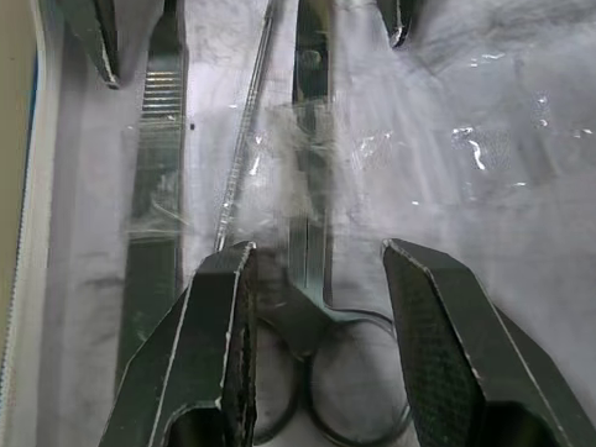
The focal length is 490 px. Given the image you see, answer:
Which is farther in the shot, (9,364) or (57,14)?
(57,14)

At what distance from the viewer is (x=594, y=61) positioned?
11.6 cm

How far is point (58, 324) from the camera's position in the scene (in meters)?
0.100

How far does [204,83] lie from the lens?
0.123 m

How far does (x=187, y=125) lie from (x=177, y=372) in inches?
2.82

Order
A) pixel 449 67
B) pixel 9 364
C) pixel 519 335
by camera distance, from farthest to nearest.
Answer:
pixel 449 67 > pixel 9 364 > pixel 519 335

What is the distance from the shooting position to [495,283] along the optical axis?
103 mm

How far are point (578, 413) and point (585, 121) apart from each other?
76 millimetres

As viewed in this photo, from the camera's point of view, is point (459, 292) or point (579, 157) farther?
point (579, 157)

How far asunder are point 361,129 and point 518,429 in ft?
0.253

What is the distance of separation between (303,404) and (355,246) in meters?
0.035

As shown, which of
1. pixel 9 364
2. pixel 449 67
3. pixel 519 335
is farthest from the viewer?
pixel 449 67

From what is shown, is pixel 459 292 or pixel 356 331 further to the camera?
pixel 356 331

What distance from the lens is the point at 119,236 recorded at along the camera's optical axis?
108 millimetres

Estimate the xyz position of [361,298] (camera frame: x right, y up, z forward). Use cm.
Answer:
(1.3, -1.6, 10.4)

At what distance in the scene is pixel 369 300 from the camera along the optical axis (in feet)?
0.340

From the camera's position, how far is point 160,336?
68 millimetres

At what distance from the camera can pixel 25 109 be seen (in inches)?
5.02

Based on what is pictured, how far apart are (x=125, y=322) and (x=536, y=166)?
95 mm

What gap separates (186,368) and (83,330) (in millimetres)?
48

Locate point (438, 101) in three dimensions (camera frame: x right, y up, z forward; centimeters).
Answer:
(3.4, 3.0, 12.0)

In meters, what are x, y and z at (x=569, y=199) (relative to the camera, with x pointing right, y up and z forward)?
(0.057, 0.005, 0.105)

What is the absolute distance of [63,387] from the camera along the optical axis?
0.094 metres
